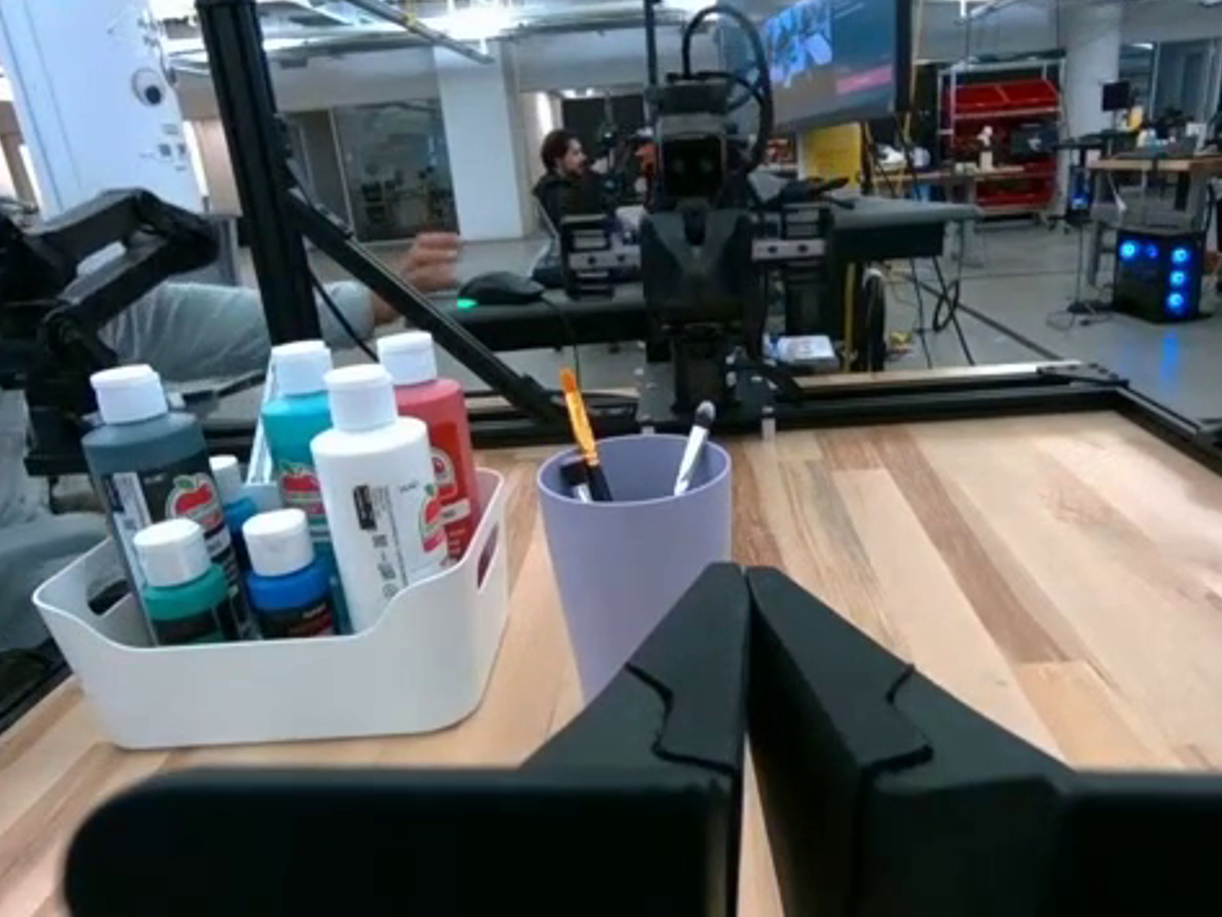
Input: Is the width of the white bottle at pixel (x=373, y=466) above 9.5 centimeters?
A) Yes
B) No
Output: B
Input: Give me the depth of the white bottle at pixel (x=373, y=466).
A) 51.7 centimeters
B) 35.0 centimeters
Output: B
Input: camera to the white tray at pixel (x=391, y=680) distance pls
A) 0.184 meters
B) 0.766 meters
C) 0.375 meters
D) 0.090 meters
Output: C
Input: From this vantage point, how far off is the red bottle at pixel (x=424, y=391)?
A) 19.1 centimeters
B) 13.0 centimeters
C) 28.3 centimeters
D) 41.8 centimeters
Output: D
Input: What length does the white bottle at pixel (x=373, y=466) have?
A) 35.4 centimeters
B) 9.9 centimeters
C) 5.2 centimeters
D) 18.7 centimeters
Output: B
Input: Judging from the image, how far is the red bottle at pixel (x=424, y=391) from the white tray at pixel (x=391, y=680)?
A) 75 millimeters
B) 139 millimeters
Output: B
